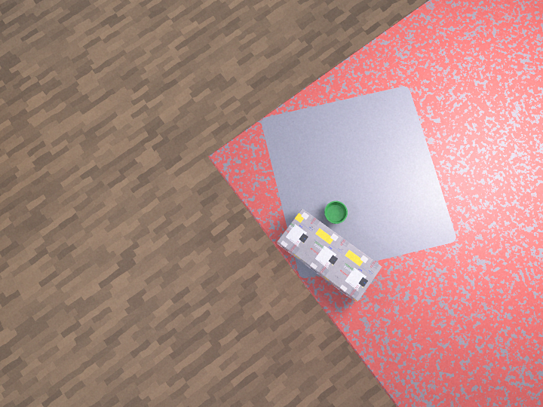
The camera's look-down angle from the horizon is 79 degrees.
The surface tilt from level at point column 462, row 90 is 0 degrees.
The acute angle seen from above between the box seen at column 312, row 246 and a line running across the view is 37 degrees.
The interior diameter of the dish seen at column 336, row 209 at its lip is 5cm.
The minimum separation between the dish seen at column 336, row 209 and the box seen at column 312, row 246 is 2cm.
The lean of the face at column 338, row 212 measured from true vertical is 90 degrees.
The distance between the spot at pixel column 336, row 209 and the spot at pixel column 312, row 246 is 12cm.
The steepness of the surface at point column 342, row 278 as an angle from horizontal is 0 degrees.
